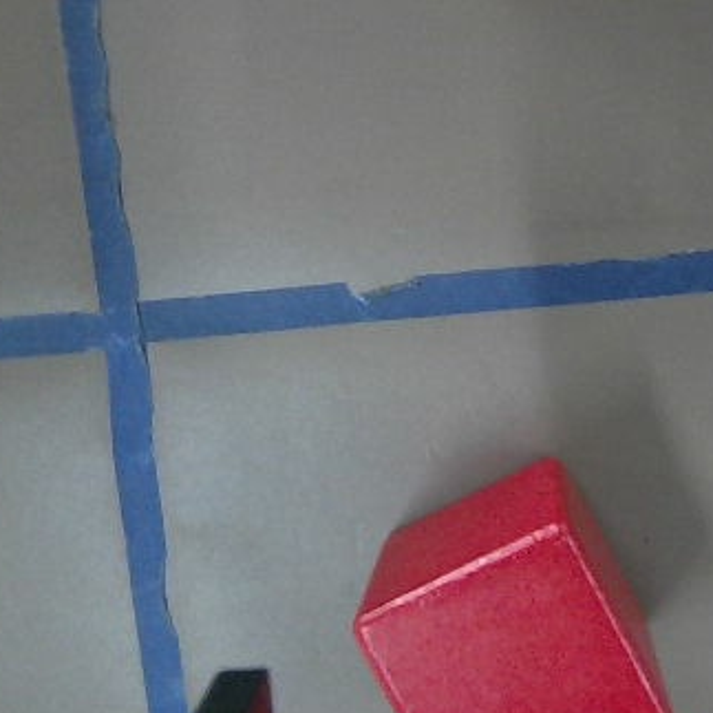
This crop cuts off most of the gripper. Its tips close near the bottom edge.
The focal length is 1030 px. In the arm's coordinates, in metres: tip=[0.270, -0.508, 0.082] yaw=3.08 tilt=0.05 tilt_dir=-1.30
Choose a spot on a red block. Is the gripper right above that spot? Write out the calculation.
Red block: at (499, 625)
Where the gripper would land: (565, 594)
Offset right in the picture: about -0.014 m
Offset up in the picture: about -0.006 m
Picture right, in the arm's axes = (cos(yaw), sin(yaw)) = (cos(3.08), sin(3.08)) = (-0.998, 0.062)
Picture up, in the arm's axes = (-sin(yaw), cos(yaw)) = (-0.062, -0.998)
Move = offset right * picture right + offset up * picture up = -0.014 * (-0.998, 0.062) + (-0.006) * (-0.062, -0.998) = (0.014, 0.005) m
New position = tip + move = (0.270, -0.508) + (0.014, 0.005) = (0.284, -0.503) m
Distance to move = sqrt(0.014^2 + 0.005^2) = 0.015 m
Lined up (within 0.02 m)? 0.015 < 0.02, so yes
